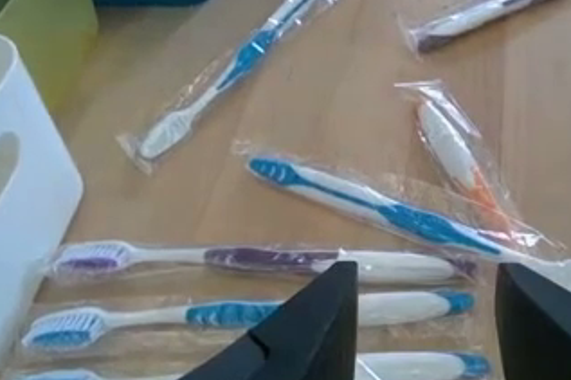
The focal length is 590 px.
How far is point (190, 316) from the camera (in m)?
0.246
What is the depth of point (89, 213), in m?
0.286
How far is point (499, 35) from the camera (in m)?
0.353
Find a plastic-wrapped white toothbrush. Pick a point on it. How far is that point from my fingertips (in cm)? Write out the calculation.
Where the fingertips would meet: pixel (425, 287), depth ~ 11.0 cm
Plastic-wrapped white toothbrush: pixel (87, 262), depth ~ 25.9 cm
Ahead = object depth - fingertip depth = 25.9 - 11.0 = 14.9 cm
Right of the fingertips ~ -13.7 cm
Down from the fingertips ~ 1.5 cm
Total distance = sqrt(ahead**2 + right**2 + down**2) = sqrt(14.9**2 + (-13.7)**2 + 1.5**2) = 20.3 cm
